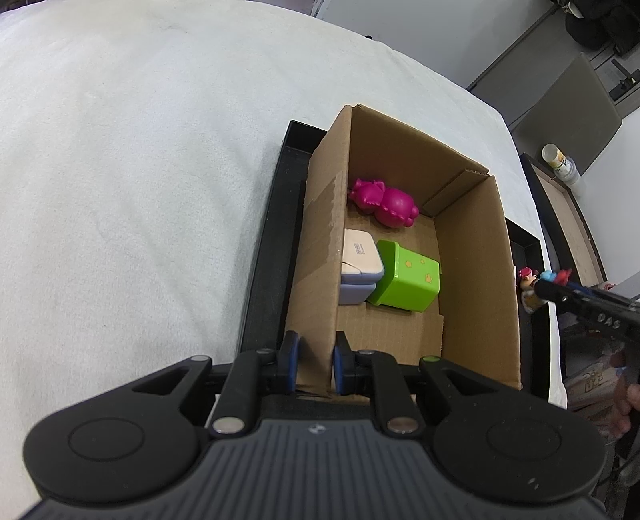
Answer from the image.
(1) distance camera the surface at column 511, row 218
Solution: I'd say 413 millimeters.
(2) what is distance of the surface at column 563, row 256 to the camera
Solution: Estimated at 469 millimeters.
(3) The surface at column 502, row 81 is less than 2500 millimeters from camera, true?
Solution: Yes
